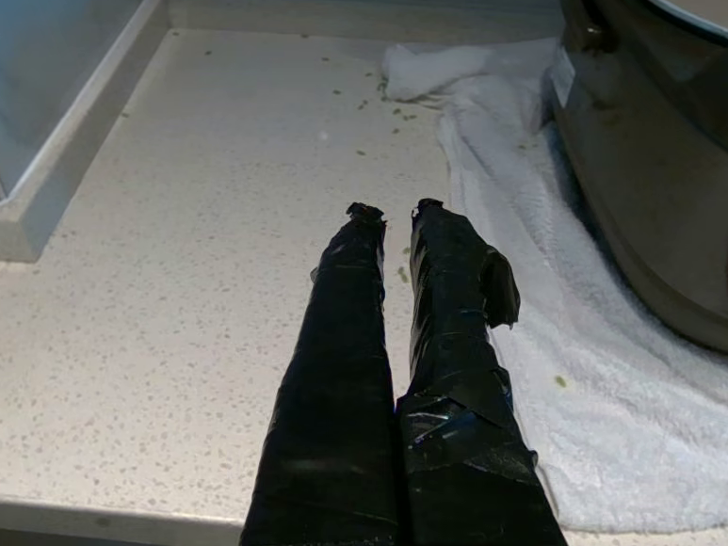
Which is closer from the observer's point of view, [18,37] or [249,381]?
[249,381]

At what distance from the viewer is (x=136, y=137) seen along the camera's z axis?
0.541 m

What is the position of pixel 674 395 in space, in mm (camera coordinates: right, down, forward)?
(182, 73, 377)

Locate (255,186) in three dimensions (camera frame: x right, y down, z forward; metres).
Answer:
(-0.090, -0.070, 0.506)

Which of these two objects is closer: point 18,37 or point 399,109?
point 18,37

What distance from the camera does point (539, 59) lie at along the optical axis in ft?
2.108

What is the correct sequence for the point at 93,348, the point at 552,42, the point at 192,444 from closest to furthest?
the point at 192,444 → the point at 93,348 → the point at 552,42

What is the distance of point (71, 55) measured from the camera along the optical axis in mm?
489

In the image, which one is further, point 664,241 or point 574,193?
point 574,193

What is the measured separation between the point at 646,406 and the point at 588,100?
210mm

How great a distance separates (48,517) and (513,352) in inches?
11.17

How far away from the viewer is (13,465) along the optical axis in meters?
0.320

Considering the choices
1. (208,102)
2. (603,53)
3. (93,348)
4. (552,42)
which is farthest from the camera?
(552,42)

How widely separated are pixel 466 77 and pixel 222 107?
0.240 meters

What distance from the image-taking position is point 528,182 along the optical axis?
51.0cm

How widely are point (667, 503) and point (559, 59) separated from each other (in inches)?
13.45

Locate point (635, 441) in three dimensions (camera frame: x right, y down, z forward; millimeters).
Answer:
(152, 96, 359)

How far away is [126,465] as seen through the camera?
327 mm

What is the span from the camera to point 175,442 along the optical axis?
338 mm

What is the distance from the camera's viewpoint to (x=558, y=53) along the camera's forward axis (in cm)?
51.4

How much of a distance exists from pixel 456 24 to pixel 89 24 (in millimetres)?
389

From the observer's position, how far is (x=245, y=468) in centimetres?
33.2
